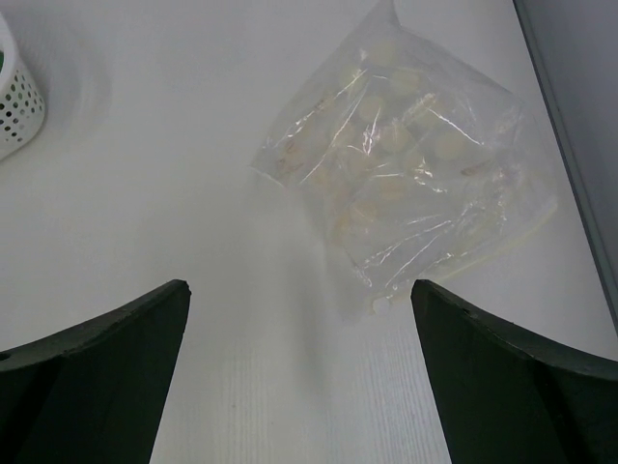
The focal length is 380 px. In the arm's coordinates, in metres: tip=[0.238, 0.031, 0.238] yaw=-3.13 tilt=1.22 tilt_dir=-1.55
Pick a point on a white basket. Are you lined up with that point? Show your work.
White basket: at (22, 103)
Going straight down, the gripper lands at: (310, 338)
Error right in the picture ≈ -0.302 m
Error up in the picture ≈ 0.235 m
Picture right, in the arm's axes = (cos(yaw), sin(yaw)) = (cos(-3.13), sin(-3.13)) = (-1.000, -0.012)
Picture up, in the arm's axes = (-sin(yaw), cos(yaw)) = (0.012, -1.000)
Move = error right × picture right + error up × picture up = -0.302 × (-1.000, -0.012) + 0.235 × (0.012, -1.000) = (0.305, -0.231) m
New position = tip + move = (0.238, 0.031) + (0.305, -0.231) = (0.543, -0.200) m
Distance to move = √(0.305² + (-0.231)²) = 0.383 m
Lined up (within 0.02 m)? 0.383 ≥ 0.02, so no
